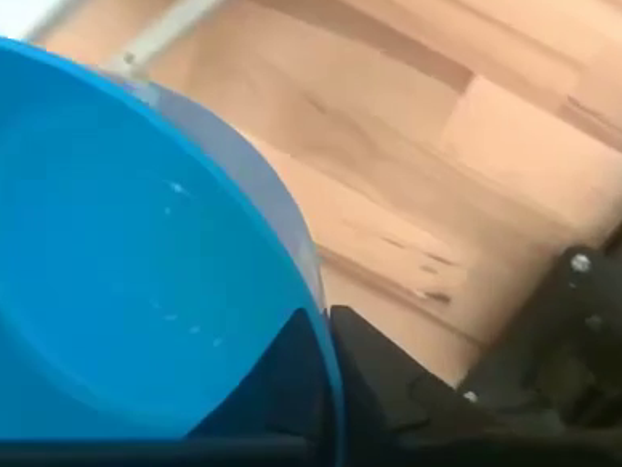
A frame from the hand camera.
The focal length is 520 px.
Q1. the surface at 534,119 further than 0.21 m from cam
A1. Yes.

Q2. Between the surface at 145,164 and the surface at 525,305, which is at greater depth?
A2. surface at 525,305

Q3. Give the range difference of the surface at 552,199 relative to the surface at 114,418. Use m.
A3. 0.166

